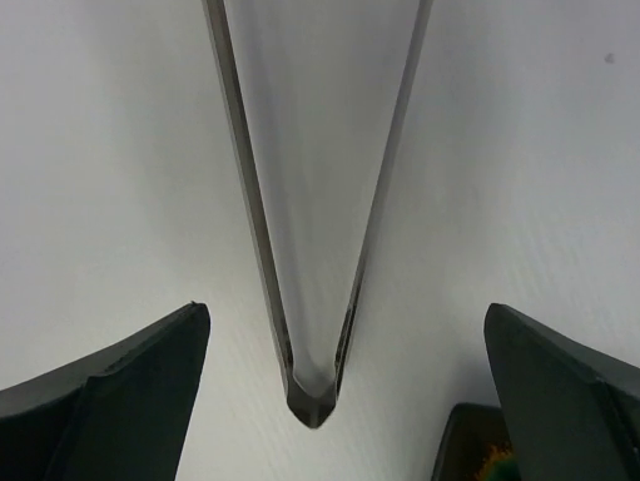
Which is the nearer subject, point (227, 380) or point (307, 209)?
point (307, 209)

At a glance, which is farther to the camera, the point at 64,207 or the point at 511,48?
the point at 64,207

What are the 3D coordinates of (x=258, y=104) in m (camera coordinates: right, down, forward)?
(-0.025, -0.055, 0.203)

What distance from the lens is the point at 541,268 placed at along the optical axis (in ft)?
0.69

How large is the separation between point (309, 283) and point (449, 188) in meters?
0.07

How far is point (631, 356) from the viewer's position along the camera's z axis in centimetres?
21.5

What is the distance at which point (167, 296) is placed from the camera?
22.6 cm

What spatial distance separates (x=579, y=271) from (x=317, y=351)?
12.2cm

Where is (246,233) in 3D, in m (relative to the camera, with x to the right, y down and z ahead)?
(-0.032, -0.003, 0.216)

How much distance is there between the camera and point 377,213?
20.9 centimetres

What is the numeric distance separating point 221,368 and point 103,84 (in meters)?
0.13

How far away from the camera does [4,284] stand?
231 mm

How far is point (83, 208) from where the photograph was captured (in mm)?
220

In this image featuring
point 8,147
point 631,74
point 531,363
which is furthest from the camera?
point 8,147

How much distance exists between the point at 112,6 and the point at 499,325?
0.19 m

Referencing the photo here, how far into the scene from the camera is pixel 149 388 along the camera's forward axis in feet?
0.36

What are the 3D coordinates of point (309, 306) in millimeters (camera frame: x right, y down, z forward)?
(-4, 30, 221)

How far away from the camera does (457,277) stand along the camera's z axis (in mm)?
213

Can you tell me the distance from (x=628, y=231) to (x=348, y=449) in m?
0.16

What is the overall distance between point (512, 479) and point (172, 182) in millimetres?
200

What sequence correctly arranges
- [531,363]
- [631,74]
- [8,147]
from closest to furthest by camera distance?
[531,363] < [631,74] < [8,147]

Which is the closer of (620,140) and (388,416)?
(620,140)

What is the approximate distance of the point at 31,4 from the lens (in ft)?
0.66
